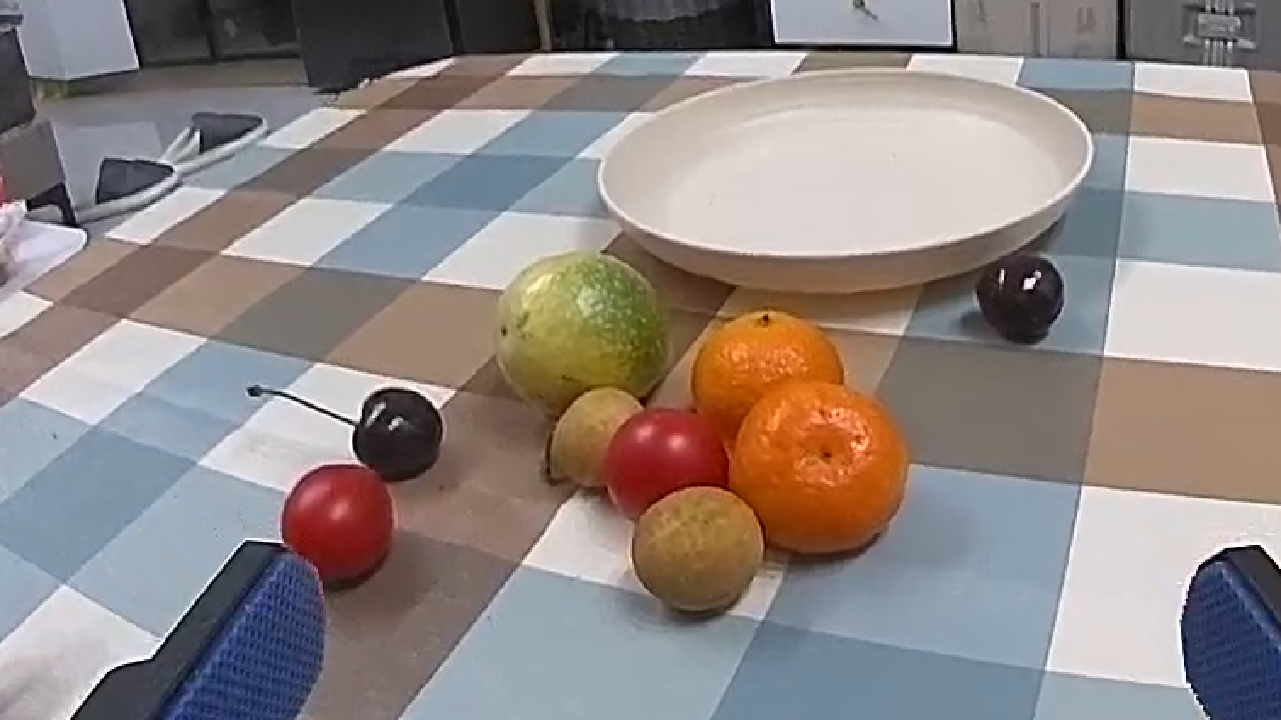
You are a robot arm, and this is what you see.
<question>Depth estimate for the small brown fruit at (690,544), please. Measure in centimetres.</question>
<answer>22.0cm</answer>
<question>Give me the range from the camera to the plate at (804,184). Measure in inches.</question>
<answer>17.4in</answer>
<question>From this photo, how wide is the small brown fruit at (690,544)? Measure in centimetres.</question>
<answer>2.9cm</answer>
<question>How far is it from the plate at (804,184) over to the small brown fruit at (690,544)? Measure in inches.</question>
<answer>9.6in</answer>
